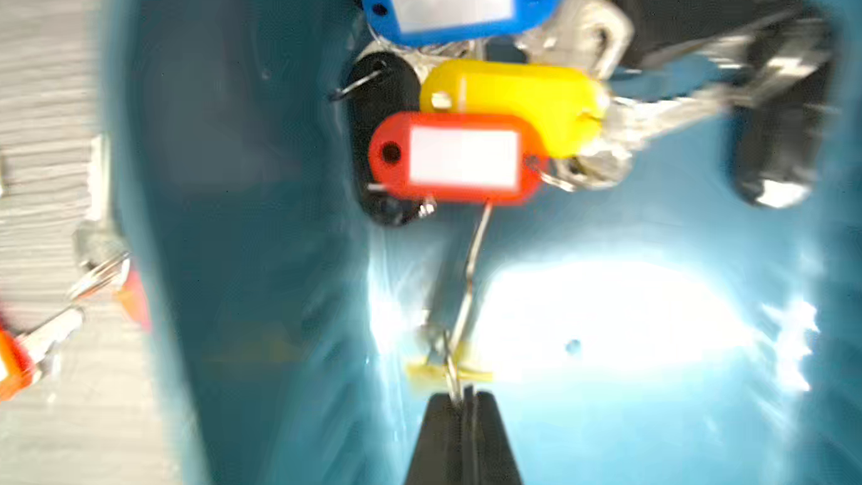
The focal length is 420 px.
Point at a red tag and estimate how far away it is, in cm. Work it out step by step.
Position in the image: (439, 155)
Opposite edges: (368, 152), (548, 162)
Apparent span = √((548 - 368)² + (162 - 152)²) = 180 px
Actual span ≈ 4.3 cm
Distance = focal length × actual span / apparent span = 420 × 4.3 / 180 = 10.0 cm
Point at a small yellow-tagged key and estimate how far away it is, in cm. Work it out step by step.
Position in the image: (552, 95)
Opposite edges: (436, 67), (601, 125)
Apparent span = √((601 - 436)² + (125 - 67)²) = 175 px
Actual span ≈ 4.1 cm
Distance = focal length × actual span / apparent span = 420 × 4.1 / 175 = 9.8 cm
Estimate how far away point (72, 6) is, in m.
0.132
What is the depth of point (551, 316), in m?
0.134
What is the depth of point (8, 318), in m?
0.165
